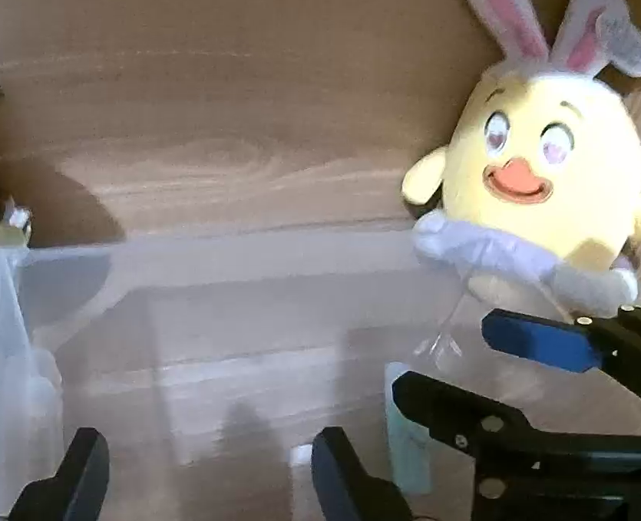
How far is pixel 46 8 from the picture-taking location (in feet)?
0.635

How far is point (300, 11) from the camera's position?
265mm

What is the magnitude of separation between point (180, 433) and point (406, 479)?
0.107 metres

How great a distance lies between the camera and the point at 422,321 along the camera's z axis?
29.3 cm

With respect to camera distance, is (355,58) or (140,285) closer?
(140,285)

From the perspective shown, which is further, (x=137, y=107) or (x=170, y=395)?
(x=137, y=107)

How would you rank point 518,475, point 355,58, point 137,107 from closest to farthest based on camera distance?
point 518,475 < point 137,107 < point 355,58

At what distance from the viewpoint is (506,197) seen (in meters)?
0.285

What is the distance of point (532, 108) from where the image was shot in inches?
10.73

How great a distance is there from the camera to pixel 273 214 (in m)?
0.346

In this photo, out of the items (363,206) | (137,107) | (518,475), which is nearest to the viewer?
(518,475)

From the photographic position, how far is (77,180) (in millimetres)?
258

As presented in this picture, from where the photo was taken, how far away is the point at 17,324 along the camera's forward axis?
159mm

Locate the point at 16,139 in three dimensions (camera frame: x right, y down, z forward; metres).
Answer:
(-0.169, -0.076, 0.224)

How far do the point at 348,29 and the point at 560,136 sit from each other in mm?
150

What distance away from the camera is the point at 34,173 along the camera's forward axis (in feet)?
0.791

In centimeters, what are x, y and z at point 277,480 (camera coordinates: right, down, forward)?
(-1.6, 9.6, 19.0)

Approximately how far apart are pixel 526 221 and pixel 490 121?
7.3 centimetres

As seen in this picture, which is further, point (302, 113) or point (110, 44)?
point (302, 113)

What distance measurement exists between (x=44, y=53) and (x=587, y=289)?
1.094 ft

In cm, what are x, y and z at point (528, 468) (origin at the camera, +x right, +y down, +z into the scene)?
(5.9, 5.2, 11.0)

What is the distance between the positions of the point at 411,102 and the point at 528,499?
304 mm

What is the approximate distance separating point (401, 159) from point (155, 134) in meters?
0.195
